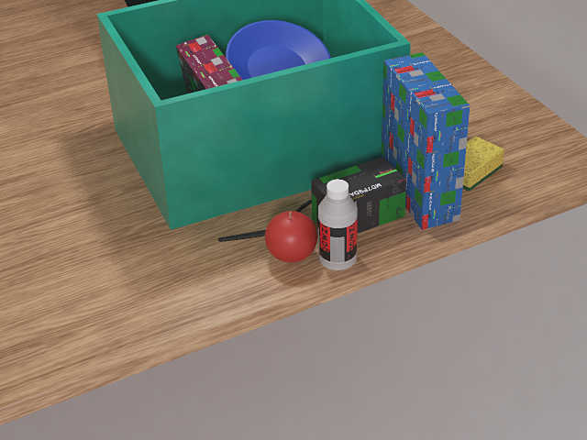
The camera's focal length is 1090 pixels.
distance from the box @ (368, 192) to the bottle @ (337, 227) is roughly 0.10m
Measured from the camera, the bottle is 1.51m away.
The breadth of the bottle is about 0.05m.
